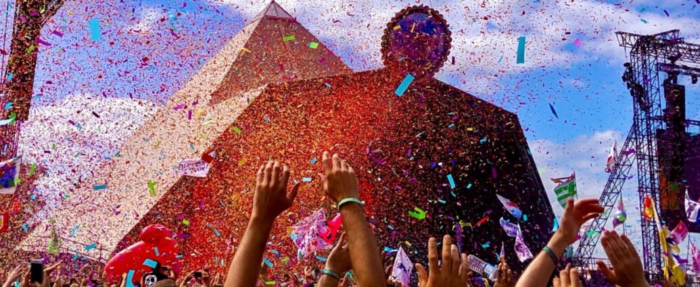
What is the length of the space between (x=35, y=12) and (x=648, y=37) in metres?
18.1

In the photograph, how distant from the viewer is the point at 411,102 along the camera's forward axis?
746 inches

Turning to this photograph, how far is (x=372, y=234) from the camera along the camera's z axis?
2.09 m

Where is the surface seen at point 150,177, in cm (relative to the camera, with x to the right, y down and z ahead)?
(-501, 87, 1895)

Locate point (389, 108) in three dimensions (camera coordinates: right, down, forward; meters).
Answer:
(0.98, -0.86, 18.52)

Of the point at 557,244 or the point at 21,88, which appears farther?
the point at 21,88

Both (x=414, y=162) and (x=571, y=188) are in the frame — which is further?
(x=414, y=162)

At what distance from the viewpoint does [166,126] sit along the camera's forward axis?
69.5 feet

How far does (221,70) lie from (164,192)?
5.19 meters

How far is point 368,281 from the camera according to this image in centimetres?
198

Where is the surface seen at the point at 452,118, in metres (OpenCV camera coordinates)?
(2.60, -0.63, 19.08)

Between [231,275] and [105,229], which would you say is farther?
[105,229]

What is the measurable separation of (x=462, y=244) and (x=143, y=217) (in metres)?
8.25

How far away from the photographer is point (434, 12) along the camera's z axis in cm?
1841

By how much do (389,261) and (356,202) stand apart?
16948 millimetres

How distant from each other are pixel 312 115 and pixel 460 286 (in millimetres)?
16312

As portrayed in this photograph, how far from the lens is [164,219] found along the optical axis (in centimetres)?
1764

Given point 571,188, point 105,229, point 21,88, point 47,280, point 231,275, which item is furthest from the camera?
point 21,88

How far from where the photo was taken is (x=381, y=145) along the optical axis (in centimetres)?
1850

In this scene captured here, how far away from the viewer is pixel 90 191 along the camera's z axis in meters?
19.6

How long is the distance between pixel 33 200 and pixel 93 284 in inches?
535

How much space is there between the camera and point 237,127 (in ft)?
59.9

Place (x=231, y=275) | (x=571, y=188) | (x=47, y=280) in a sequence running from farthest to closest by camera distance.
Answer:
(x=571, y=188) > (x=47, y=280) > (x=231, y=275)
